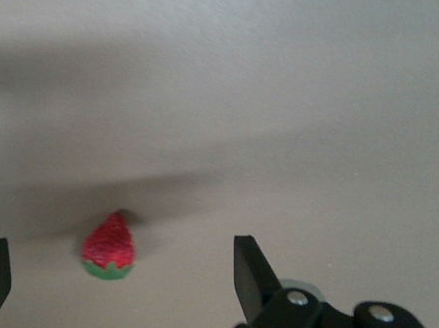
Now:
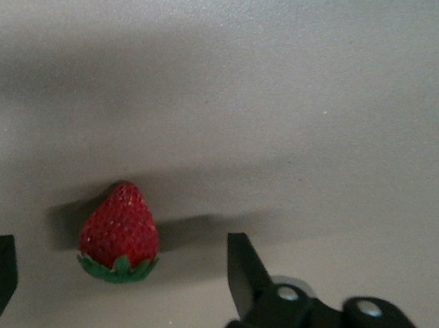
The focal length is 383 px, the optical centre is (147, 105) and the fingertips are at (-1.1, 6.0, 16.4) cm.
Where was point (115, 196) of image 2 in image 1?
[109, 222]
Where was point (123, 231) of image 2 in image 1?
[113, 246]
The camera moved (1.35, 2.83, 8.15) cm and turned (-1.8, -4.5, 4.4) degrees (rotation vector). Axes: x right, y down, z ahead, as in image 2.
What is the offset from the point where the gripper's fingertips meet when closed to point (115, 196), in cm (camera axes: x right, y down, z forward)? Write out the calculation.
Same point in image 1: (109, 222)
Lens distortion: small
Corrected for the turn = (109, 222) rotated by (1.8, 4.5, -4.4) degrees = (148, 210)
Shift in x = 148 - 115 = 33 px
Pixels from centre = 148 - 147 = 1 px
Depth = (focal length * move right - pixels from centre * move ahead) / shift = (383 * 1.35 - 1 * 8.15) / 33 = (517.05 - 8.15) / 33 = 508.9 / 33 = 15.4 cm
Right of the camera = (x - centre x) * depth / focal length = (115 - 147) * 15.4 / 383 = -1.3 cm
Down from the camera = (y - centre y) * depth / focal length = (196 - 105) * 15.4 / 383 = 3.7 cm
Offset = (right, down, depth) - fingertips = (-1.3, 3.7, 15.4) - (-1.1, 6.0, 16.4) = (-0.2, -2.3, -1.0) cm
Between the fingers? no
